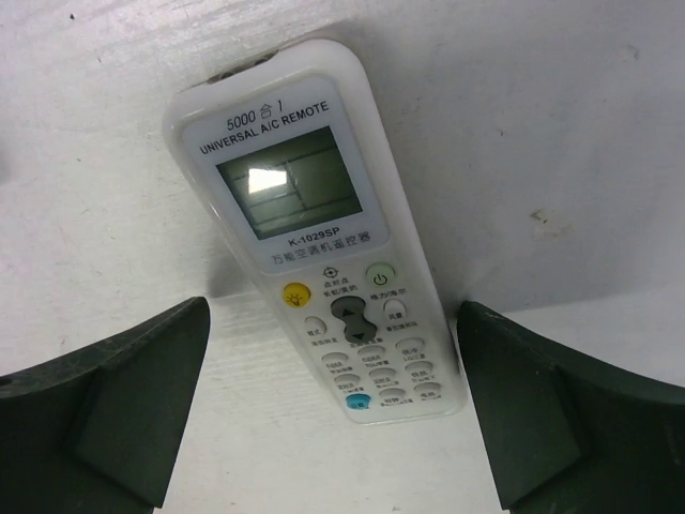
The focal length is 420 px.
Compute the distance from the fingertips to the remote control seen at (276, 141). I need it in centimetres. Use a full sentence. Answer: Measured from the fingertips, the remote control is 7.1 cm away.
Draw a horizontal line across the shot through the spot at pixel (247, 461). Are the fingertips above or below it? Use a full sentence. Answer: In the shot, the fingertips are above the spot at pixel (247, 461).
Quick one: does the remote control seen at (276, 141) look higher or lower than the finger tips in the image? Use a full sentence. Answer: The remote control seen at (276, 141) is higher in the image.
